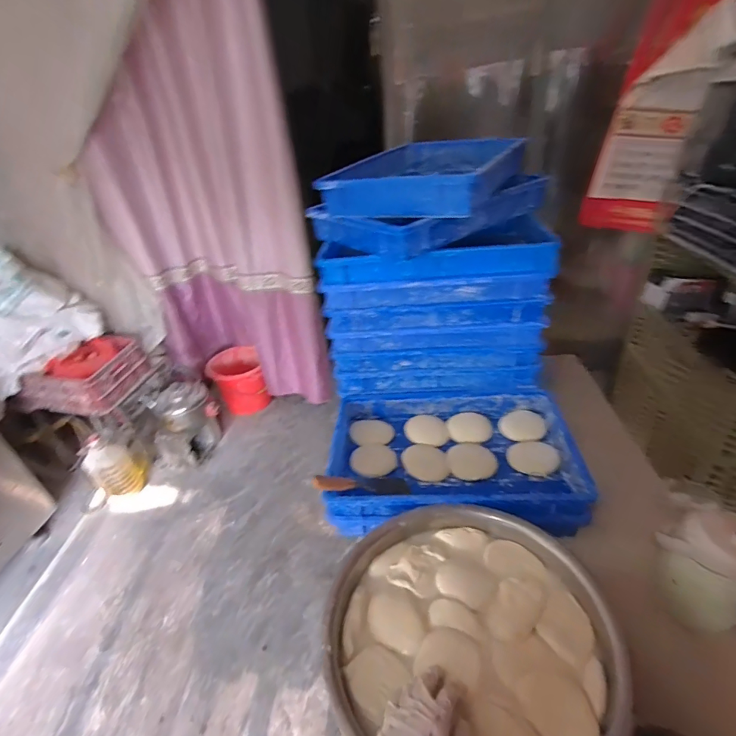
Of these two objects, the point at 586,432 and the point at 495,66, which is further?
the point at 495,66

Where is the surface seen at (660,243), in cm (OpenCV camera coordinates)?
(95.7, -40.8, 140.7)

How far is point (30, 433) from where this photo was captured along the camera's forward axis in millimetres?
2048

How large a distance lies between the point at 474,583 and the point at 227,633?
1.175 metres

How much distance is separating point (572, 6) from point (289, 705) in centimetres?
216.8

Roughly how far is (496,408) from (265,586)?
1.150m

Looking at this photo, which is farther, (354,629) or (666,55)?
(666,55)

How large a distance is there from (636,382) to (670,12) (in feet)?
3.486

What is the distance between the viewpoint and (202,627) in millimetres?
1494

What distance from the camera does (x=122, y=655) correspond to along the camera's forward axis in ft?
4.763

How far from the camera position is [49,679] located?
4.626 feet

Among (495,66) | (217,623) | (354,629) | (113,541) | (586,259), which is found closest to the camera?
(354,629)

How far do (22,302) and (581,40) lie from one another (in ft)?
7.411

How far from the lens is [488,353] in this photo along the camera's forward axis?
943 millimetres

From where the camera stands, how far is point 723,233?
39.98 inches

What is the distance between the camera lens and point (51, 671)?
1430 millimetres

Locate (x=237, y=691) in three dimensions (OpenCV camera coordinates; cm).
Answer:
(-40.3, 100.2, 133.1)

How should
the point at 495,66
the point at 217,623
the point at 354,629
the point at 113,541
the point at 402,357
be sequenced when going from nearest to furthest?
the point at 354,629, the point at 402,357, the point at 495,66, the point at 217,623, the point at 113,541

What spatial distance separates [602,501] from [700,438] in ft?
1.086

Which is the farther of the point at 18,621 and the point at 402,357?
the point at 18,621

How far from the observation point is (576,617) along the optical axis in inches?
23.29

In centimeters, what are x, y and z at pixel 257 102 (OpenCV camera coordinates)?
(-42.2, -101.4, 164.4)

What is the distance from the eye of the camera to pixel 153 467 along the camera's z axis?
214.0cm
